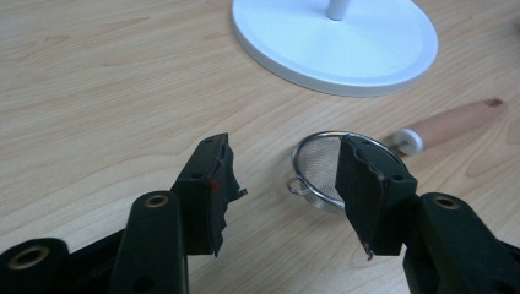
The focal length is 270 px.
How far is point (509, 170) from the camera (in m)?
0.198
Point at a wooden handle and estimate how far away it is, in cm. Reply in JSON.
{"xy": [432, 131], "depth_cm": 18.8}
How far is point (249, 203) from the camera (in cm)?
16.6
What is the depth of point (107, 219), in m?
0.153
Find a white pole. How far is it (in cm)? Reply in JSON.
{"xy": [332, 15], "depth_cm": 26.7}
